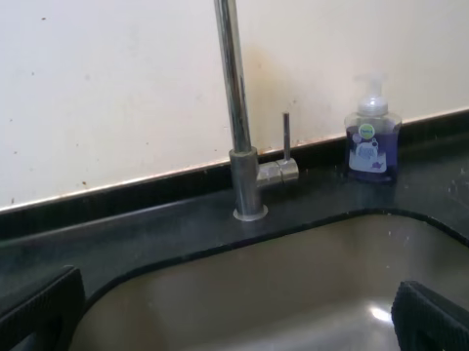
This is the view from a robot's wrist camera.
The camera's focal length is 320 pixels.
<question>With 10 cm more along my pointing direction, would I still be short of the sink basin @ <319, 283>? Write 1 for yes and 0 for no.</question>
<answer>1</answer>
<question>how far the steel faucet @ <234, 107> from gripper fingers</question>
<answer>Measured at the fingertips, my distance to the steel faucet @ <234, 107> is 32.4 cm.</answer>
<question>Is the sink basin @ <319, 283> leftward or rightward of the gripper?</question>
<answer>To center on the sink basin @ <319, 283>, the arm must translate right.</answer>
<question>How far are the tips of the gripper jaws from the soap pump bottle @ <371, 136>?</question>
<answer>Distance from the fingertips to the soap pump bottle @ <371, 136>: 44.2 cm.</answer>
